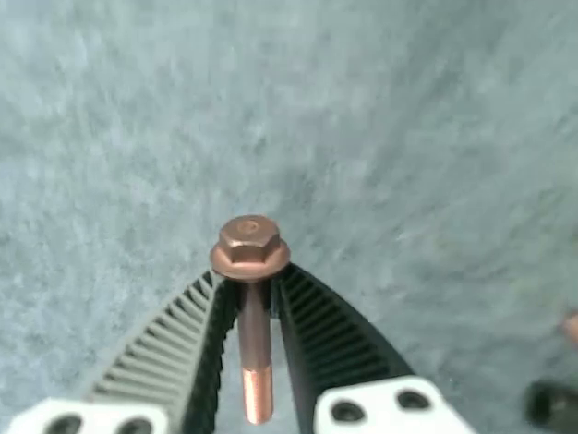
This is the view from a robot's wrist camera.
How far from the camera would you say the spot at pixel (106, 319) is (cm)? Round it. 15 centimetres, roughly.
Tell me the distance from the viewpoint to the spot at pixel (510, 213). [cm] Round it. It's roughly 14 centimetres from the lens.
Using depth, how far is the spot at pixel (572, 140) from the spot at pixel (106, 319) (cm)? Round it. Around 17 centimetres.
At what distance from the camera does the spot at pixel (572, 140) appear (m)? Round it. Looks like 0.14 metres.
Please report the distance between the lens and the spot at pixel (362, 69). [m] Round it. Around 0.14 metres.
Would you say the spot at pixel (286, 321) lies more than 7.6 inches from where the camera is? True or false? false
